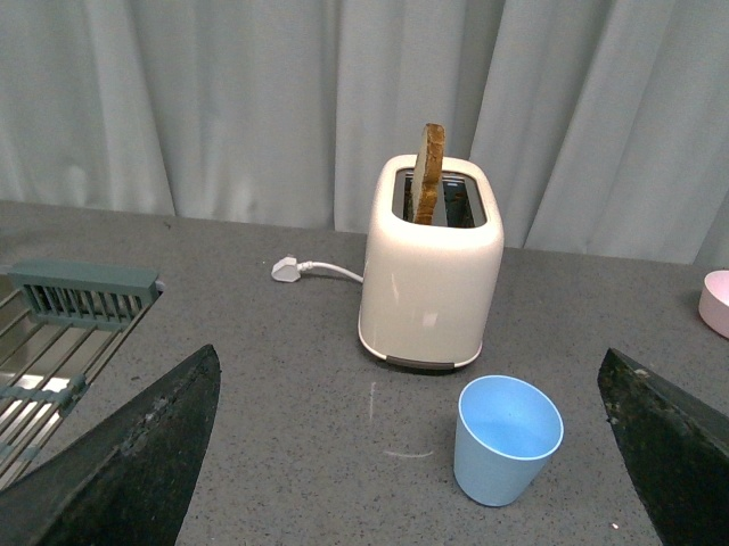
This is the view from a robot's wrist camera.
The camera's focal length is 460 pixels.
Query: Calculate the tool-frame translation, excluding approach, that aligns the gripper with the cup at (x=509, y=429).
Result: right 117 mm / down 238 mm
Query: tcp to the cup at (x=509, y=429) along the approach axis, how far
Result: 197 mm
